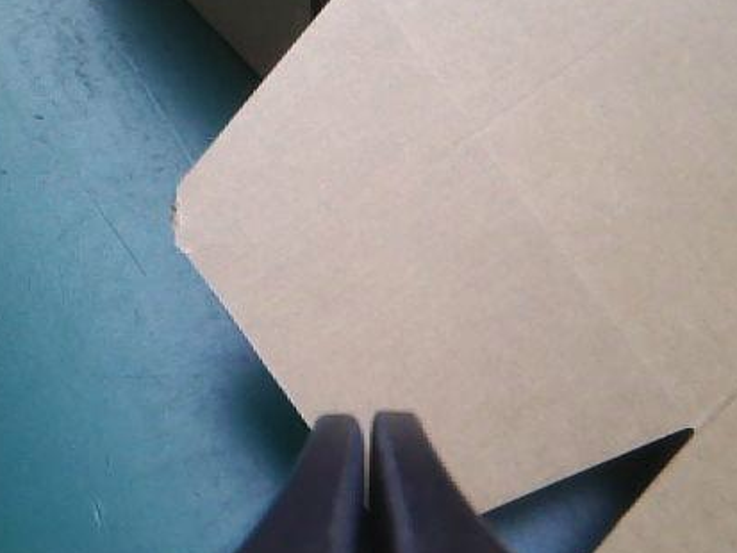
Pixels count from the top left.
Prompt: Camera-to-spot at 4,104 range?
Response: 353 millimetres.

Prompt: Depth of the spot at 207,4 from the viewer?
Response: 370 millimetres.

Prompt: What's the distance to the spot at 118,81 from the camera position?
Response: 362 millimetres.

